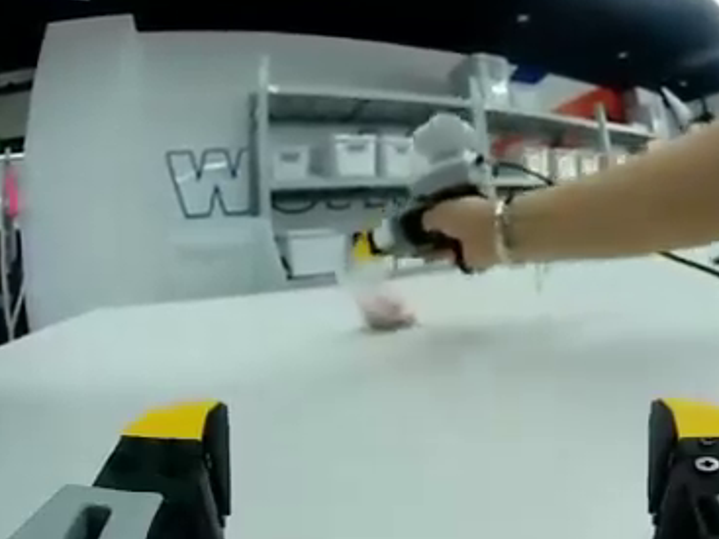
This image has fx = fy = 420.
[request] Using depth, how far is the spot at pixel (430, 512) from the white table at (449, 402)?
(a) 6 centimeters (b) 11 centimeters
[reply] (b)
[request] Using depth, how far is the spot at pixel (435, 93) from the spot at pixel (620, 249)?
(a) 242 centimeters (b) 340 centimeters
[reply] (b)
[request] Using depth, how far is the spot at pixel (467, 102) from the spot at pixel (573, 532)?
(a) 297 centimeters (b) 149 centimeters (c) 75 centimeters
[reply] (a)
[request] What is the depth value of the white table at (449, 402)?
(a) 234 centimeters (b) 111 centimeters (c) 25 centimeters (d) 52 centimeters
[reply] (c)
